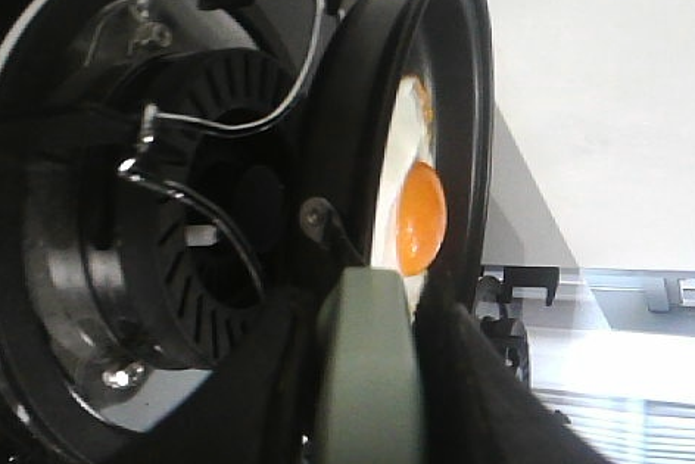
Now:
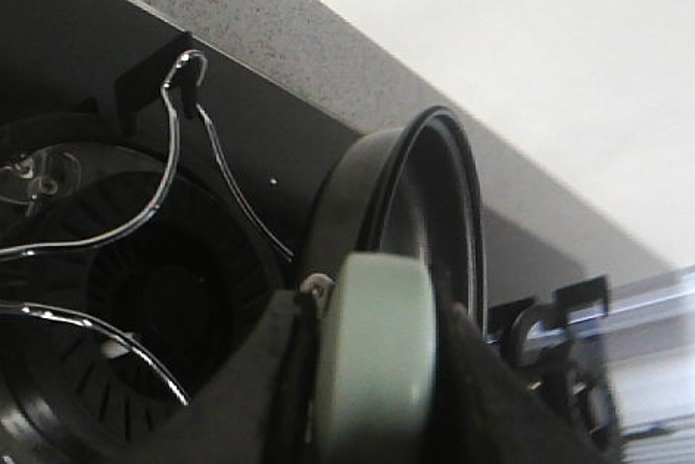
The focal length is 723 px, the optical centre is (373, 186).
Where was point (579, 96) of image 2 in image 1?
[589, 92]
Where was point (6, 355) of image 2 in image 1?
[94, 217]
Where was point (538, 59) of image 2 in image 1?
[574, 45]
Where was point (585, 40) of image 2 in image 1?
[626, 43]
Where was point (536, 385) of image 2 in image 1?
hidden
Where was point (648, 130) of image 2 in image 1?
[628, 143]
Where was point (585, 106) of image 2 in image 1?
[588, 103]
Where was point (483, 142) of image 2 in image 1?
hidden
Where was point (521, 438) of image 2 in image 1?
on the gripper
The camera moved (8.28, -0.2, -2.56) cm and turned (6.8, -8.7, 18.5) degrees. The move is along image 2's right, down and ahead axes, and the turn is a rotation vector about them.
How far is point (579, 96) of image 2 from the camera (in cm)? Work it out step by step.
Match in image 1: (589, 92)
Lens distortion: small
Corrected for the turn = (589, 92) rotated by (-6.8, 8.7, -18.5) degrees = (679, 90)
Shift in x = 679 - 579 = 100 px
Pixels from centre = 679 - 373 = 306 px
Depth = (focal length · move right - pixels from centre · move ahead) / shift = (723 · 8.28 - 306 · (-2.56)) / 100 = (5986.44 - (-783.36)) / 100 = 6769.8 / 100 = 67.7 cm
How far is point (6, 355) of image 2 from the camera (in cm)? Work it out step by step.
Match in image 1: (94, 217)
Lens distortion: small
Corrected for the turn = (94, 217) rotated by (-6.8, 8.7, -18.5) degrees = (245, 367)
Shift in x = 245 - 6 = 239 px
Pixels from centre = 245 - 373 = -128 px
Depth = (focal length · move right - pixels from centre · move ahead) / shift = (723 · 8.28 - (-128) · (-2.56)) / 239 = (5986.44 - 327.68) / 239 = 5658.76 / 239 = 23.7 cm
